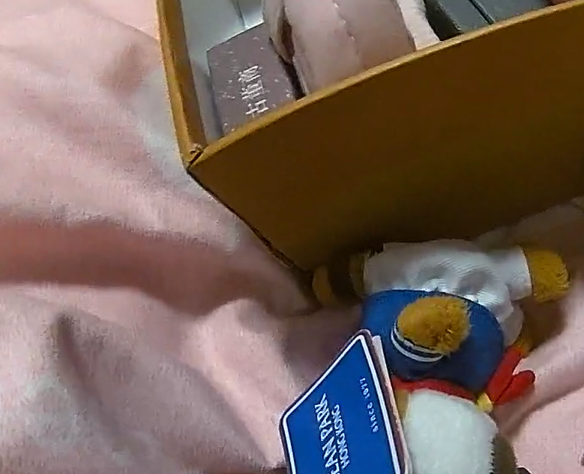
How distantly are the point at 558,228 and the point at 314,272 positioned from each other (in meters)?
0.088

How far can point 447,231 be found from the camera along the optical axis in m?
0.189

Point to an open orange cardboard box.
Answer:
(480, 141)

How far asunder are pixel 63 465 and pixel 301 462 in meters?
0.053

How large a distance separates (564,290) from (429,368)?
0.065m

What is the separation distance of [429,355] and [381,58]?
0.078 metres

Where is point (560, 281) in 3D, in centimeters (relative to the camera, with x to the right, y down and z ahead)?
(8.4, 1.2, 16.5)

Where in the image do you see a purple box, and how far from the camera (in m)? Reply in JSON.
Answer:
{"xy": [247, 81], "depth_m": 0.180}

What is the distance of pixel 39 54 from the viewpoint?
0.178 metres

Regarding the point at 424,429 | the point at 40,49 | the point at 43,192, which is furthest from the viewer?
the point at 40,49

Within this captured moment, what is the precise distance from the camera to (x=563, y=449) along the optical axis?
154 millimetres

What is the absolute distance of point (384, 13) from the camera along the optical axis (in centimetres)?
14.3

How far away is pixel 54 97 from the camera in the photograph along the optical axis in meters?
0.167

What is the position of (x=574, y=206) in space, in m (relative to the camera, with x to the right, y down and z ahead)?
(0.101, -0.014, 0.190)

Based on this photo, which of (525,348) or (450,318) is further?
(525,348)

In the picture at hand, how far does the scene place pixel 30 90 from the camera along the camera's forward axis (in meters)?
0.167

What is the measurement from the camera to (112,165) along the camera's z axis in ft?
0.535

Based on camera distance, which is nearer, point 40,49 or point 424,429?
point 424,429

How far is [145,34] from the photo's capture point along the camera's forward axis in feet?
0.630
